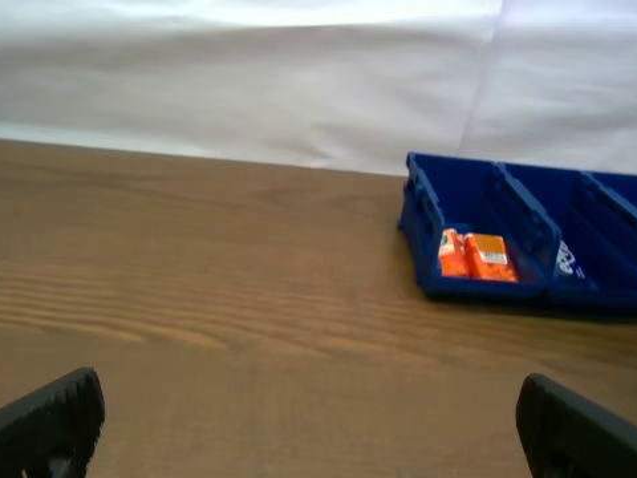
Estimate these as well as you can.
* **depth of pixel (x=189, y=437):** 0.251 metres
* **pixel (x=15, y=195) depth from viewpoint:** 0.453 metres
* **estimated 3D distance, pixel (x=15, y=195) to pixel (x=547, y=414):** 0.532 metres
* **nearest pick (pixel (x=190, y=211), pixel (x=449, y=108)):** pixel (x=190, y=211)
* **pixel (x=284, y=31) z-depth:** 0.503 metres
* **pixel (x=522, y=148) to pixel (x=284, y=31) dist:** 0.344 metres
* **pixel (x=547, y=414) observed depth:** 0.082 metres
